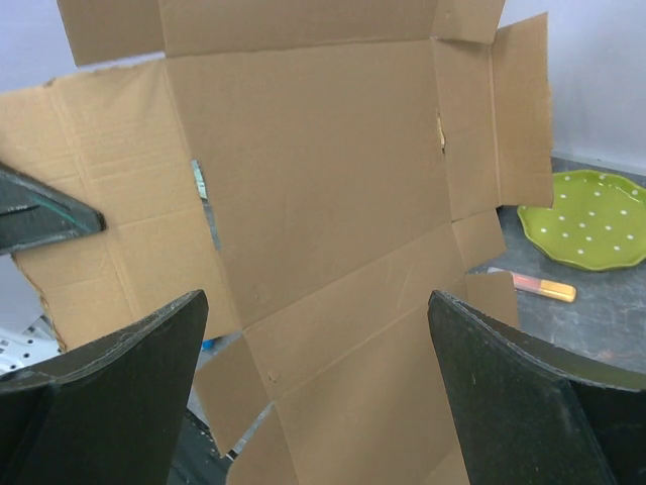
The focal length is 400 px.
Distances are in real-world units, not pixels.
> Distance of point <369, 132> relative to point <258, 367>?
Roughly 0.188 m
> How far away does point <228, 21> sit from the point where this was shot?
Roughly 0.224 m
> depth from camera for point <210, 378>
Roughly 0.243 m
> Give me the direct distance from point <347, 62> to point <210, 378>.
Roughly 0.232 m
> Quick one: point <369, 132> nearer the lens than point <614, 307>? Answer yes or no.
Yes
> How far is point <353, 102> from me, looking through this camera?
Roughly 0.286 m
